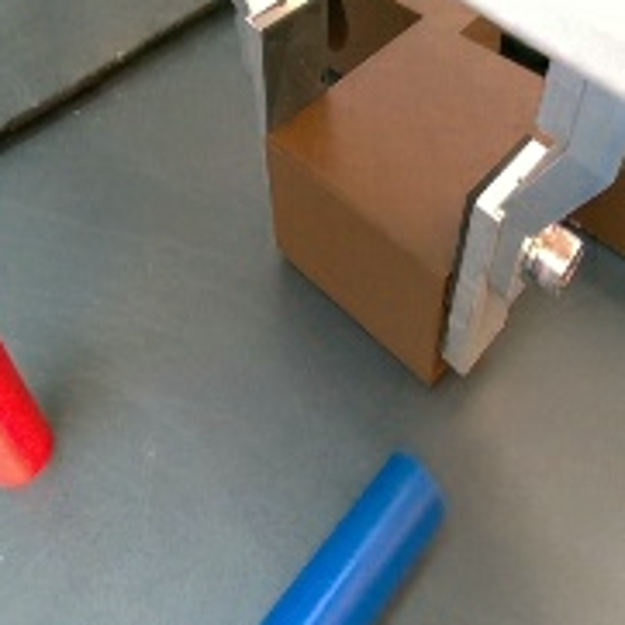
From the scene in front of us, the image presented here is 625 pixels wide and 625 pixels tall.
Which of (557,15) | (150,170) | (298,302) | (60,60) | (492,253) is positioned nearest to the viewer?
(557,15)

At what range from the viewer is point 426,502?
105 mm

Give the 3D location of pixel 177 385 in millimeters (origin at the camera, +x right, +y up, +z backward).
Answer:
(-36, -15, -146)

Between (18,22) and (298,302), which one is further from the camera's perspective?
(18,22)

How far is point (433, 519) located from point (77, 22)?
20.4cm

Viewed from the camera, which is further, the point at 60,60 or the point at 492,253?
the point at 60,60

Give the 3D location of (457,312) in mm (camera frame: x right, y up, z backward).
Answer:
(36, 0, -132)

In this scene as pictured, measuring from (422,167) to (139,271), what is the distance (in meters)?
0.089

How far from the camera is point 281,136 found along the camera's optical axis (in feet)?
0.538

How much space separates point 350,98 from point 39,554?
128 millimetres

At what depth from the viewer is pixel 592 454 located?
4.96 inches

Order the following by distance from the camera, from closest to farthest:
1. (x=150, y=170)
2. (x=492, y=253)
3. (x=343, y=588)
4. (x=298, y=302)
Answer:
1. (x=343, y=588)
2. (x=492, y=253)
3. (x=298, y=302)
4. (x=150, y=170)

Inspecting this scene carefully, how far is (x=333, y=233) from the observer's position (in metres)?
0.158

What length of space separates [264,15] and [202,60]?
3.82 inches

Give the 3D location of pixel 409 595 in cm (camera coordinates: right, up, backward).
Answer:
(2.1, -4.5, -11.1)

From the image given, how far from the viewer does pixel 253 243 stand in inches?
6.87

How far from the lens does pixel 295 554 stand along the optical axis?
119 mm

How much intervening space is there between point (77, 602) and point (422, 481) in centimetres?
7.7

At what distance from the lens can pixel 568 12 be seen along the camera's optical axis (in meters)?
0.066

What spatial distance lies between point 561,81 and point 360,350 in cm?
7.3

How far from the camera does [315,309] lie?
15.8cm

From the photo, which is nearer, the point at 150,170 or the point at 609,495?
the point at 609,495

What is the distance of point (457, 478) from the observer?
0.412ft
